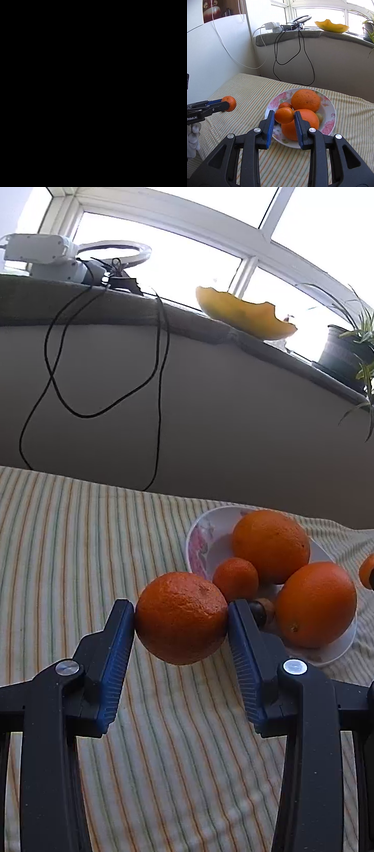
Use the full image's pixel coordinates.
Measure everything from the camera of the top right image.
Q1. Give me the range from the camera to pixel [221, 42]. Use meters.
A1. approximately 0.353 m

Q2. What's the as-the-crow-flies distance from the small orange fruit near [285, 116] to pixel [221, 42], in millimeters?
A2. approximately 519 mm

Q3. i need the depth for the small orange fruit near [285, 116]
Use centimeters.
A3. approximately 10.4 cm

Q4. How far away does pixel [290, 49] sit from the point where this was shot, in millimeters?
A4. approximately 434 mm

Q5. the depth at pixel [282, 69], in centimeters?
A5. approximately 55.5 cm

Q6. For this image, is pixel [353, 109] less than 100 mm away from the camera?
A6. no

